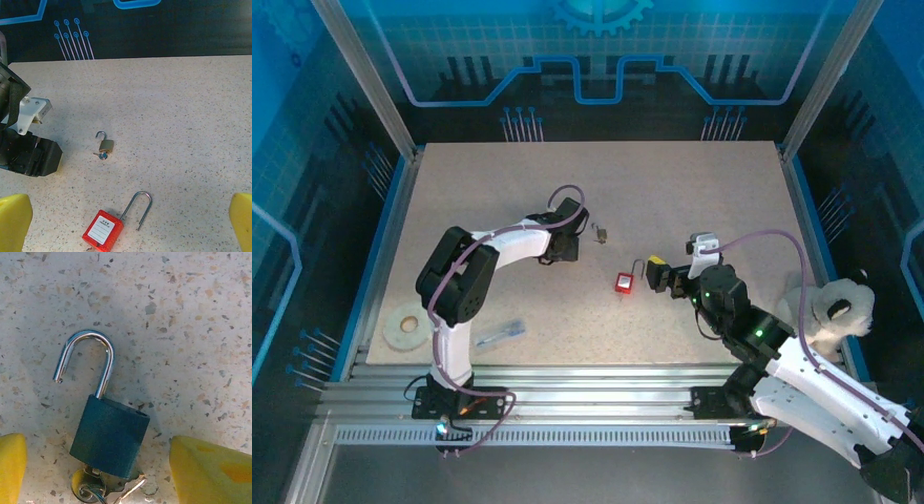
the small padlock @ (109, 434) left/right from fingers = Right 5 mm
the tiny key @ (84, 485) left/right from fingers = Left 5 mm
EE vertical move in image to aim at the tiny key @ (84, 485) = Down
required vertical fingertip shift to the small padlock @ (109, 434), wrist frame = Up 9 mm
